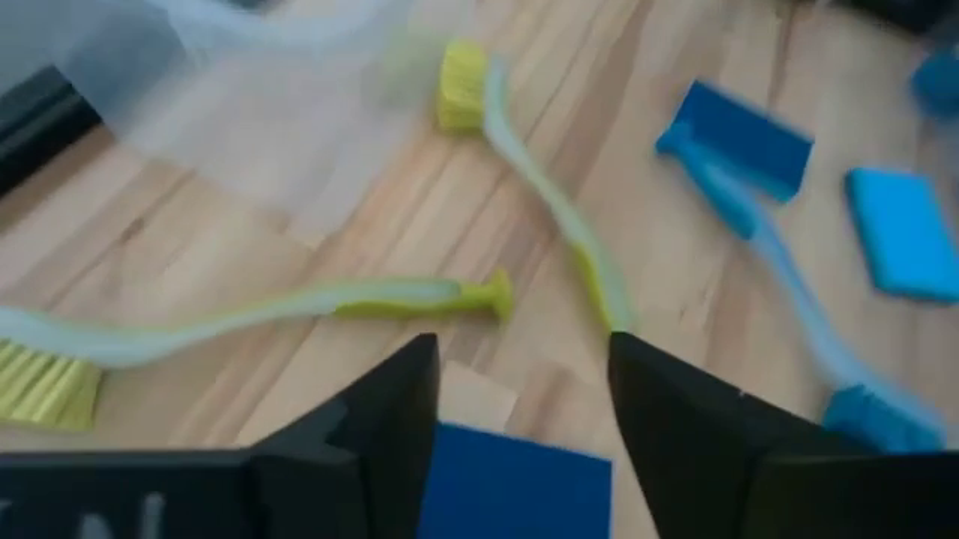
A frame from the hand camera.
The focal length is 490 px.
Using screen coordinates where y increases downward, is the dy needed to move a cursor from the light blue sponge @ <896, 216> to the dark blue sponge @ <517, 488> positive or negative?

Positive.

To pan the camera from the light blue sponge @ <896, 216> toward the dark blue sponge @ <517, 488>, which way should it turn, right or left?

Left.

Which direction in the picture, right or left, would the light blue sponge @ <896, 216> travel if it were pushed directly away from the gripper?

Right.

